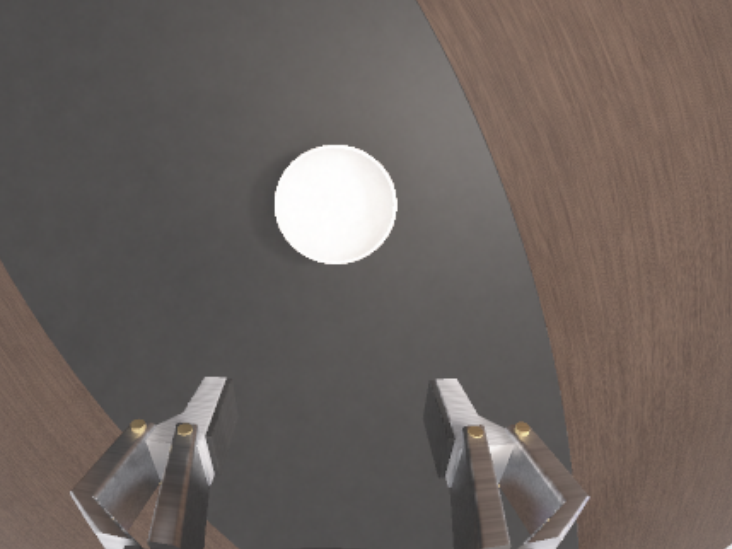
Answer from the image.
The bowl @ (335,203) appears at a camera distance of 44.3 cm.
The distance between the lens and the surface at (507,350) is 52.4 cm.
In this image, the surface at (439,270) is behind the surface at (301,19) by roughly 10.5 cm.
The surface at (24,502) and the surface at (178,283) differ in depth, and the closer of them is the surface at (178,283).
